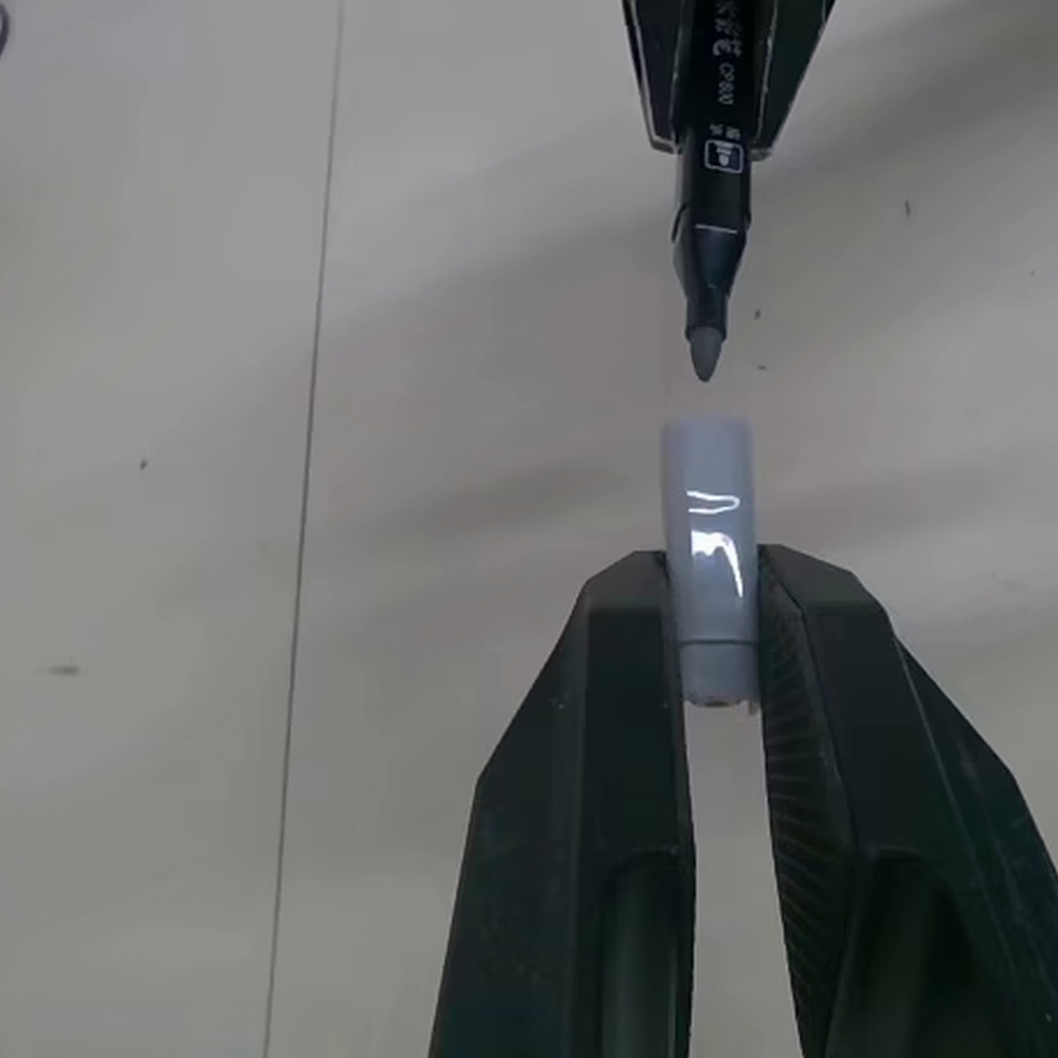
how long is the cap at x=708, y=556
about 1.2 in
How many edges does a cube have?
Twelve edges
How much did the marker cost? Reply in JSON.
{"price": null, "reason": "can't tell from the photo"}
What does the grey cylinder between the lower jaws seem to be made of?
Shiny plastic
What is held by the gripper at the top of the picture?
It is a black marker pen with its tip pointing down.
